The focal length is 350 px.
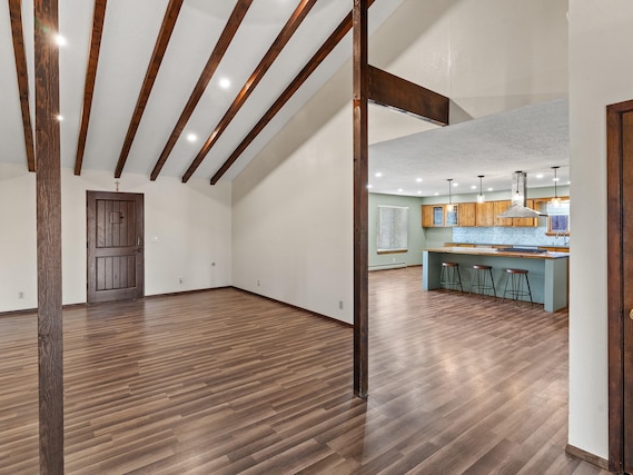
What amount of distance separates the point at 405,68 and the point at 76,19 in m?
3.74

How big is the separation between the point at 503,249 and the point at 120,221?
26.7ft

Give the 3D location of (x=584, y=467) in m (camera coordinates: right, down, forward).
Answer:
(1.62, 1.39, 2.17)

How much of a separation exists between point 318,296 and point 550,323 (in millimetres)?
3463

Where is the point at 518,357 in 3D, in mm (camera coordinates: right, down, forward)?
(2220, 1320, 3921)

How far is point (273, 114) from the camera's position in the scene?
578 centimetres

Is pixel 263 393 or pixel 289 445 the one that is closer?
pixel 289 445

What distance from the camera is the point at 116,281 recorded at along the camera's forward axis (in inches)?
277

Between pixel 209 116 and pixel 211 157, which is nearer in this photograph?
pixel 209 116

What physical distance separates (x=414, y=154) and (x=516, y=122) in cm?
169

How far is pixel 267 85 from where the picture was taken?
5.15 meters

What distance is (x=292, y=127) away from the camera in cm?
634

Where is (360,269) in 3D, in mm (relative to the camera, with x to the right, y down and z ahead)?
(384, 280, 3061)

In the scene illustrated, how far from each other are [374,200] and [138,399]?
30.8ft

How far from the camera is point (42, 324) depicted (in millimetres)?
1832

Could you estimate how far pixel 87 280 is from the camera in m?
6.70

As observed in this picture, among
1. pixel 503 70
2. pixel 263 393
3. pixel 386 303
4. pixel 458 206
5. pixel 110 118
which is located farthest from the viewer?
pixel 458 206

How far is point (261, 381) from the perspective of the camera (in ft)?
10.9

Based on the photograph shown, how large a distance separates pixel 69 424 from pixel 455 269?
7.41 meters

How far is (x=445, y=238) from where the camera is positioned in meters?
12.6

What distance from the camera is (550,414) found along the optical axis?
2754mm

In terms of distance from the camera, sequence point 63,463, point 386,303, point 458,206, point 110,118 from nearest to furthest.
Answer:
point 63,463 < point 110,118 < point 386,303 < point 458,206

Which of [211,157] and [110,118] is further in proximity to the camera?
[211,157]
